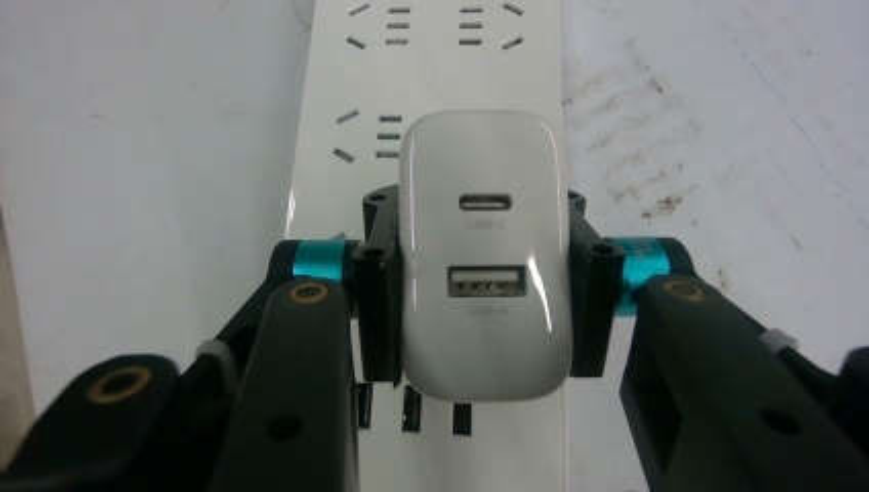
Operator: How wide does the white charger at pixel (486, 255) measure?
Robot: 33 millimeters.
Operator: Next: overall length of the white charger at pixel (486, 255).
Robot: 61 millimeters.
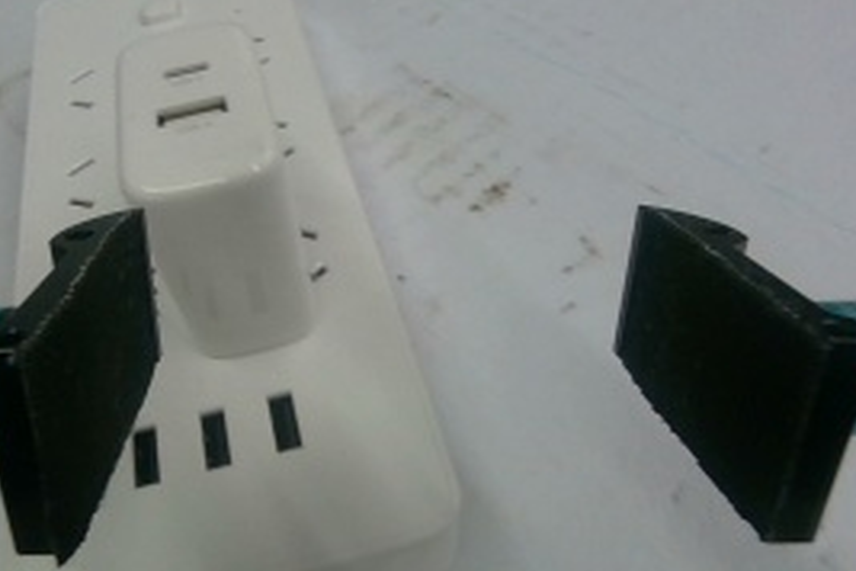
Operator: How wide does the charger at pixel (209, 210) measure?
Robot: 24 millimeters.
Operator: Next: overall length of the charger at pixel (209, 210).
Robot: 65 millimeters.
